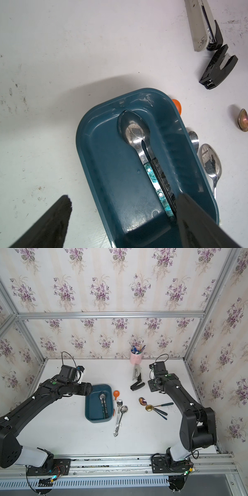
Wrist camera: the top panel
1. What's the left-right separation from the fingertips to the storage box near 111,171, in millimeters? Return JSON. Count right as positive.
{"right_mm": -25}
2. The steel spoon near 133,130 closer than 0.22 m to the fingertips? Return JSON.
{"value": true}
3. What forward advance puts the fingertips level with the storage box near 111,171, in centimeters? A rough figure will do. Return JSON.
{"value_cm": 12}
